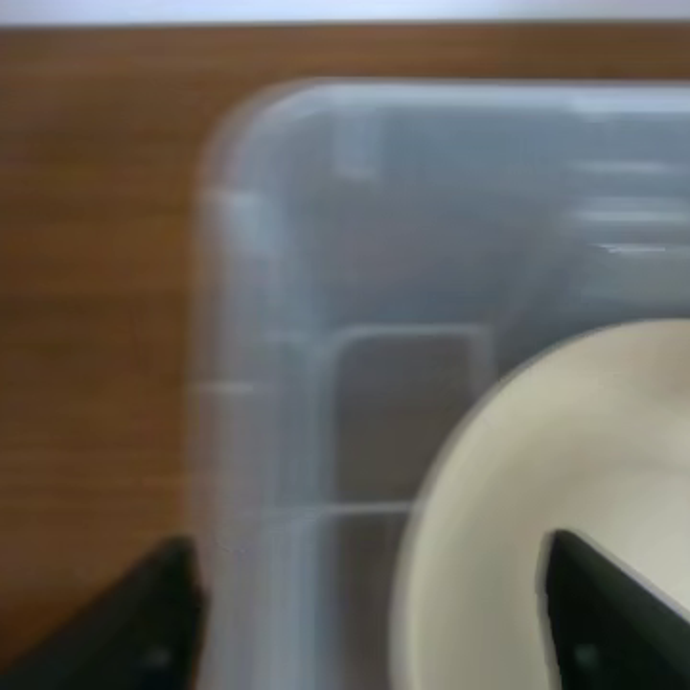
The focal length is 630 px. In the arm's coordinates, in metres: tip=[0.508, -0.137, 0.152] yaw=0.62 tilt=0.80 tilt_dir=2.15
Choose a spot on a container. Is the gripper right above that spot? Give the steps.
Container: pixel (455, 223)
Spot straight below the gripper: (358, 569)
Gap right in the image ≈ 0.026 m
Gap up in the image ≈ 0.100 m
Image right, in the arm's axes = (cos(yaw), sin(yaw)) = (cos(0.62), sin(0.62)) = (0.814, 0.581)
Image up, in the arm's axes = (-sin(yaw), cos(yaw)) = (-0.581, 0.814)
Move = gap right × image right + gap up × image up = 0.026 × (0.814, 0.581) + 0.100 × (-0.581, 0.814) = (-0.037, 0.097) m
Target = tip + move = (0.508, -0.137) + (-0.037, 0.097) = (0.471, -0.040) m
Distance to move = √((-0.037)² + 0.097²) = 0.104 m
Lined up (within 0.02 m)? 0.104 ≥ 0.02, so no
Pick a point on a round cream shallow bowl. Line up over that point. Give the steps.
Round cream shallow bowl: pixel (679, 439)
Spot straight below the gripper: (358, 569)
Gap right in the image ≈ 0.111 m
Gap up in the image ≈ 0.042 m
Image right, in the arm's axes = (cos(yaw), sin(yaw)) = (cos(0.62), sin(0.62)) = (0.814, 0.581)
Image up, in the arm's axes = (-sin(yaw), cos(yaw)) = (-0.581, 0.814)
Move = gap right × image right + gap up × image up = 0.111 × (0.814, 0.581) + 0.042 × (-0.581, 0.814) = (0.066, 0.099) m
Target = tip + move = (0.508, -0.137) + (0.066, 0.099) = (0.574, -0.038) m
Distance to move = √(0.066² + 0.099²) = 0.119 m
Already lined up (within 0.02 m)? 0.119 ≥ 0.02, so no
